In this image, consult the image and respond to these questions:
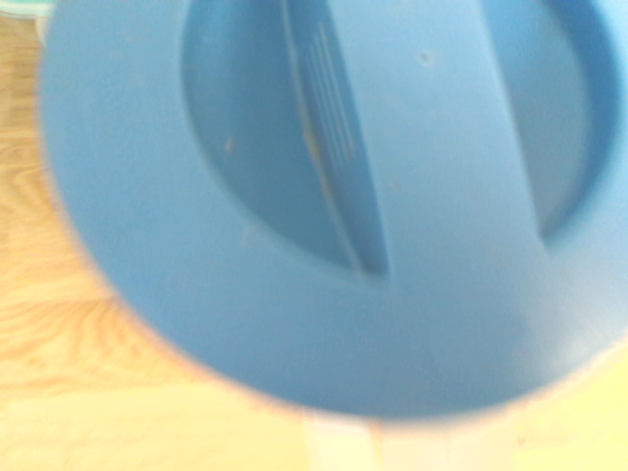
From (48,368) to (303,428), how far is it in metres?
0.140

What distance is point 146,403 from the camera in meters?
0.321

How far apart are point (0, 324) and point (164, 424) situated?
0.102m

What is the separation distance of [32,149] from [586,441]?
1.175 feet

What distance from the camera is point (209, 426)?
1.063ft

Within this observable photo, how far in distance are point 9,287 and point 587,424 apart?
0.334m

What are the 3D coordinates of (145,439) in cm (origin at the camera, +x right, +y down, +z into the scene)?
(-9.0, 11.1, 31.8)

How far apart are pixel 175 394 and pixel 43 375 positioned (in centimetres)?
6.9

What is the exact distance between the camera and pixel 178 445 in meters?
0.320

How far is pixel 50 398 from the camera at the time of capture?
31.5 cm

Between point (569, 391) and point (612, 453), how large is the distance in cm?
4.1

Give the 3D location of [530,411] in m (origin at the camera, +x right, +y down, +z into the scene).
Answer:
(0.125, 0.105, 0.349)

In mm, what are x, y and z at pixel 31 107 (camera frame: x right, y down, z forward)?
(-162, -70, 343)

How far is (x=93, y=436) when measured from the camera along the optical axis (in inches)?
12.38

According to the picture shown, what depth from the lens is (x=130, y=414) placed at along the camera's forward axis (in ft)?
1.047

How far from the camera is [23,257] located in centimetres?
32.6

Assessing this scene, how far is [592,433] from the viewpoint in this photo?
1.148ft

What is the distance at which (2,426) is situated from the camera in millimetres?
309
